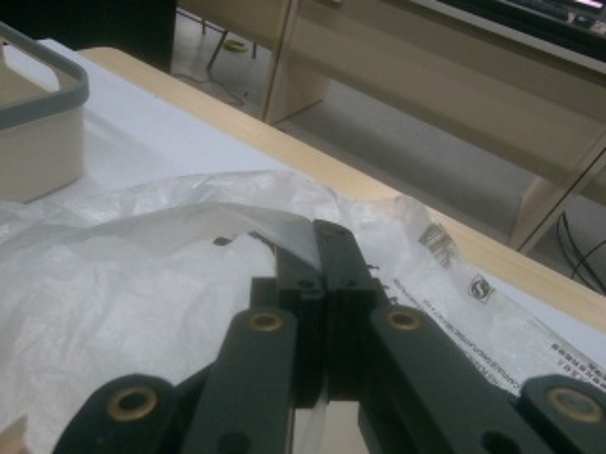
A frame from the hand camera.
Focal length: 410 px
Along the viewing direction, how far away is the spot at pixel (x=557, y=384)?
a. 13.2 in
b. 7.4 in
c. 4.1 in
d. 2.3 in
d

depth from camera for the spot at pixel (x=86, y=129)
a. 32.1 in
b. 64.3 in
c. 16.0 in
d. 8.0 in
c

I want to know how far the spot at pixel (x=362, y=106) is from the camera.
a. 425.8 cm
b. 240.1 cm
b

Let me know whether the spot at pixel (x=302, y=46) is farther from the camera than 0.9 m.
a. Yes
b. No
a

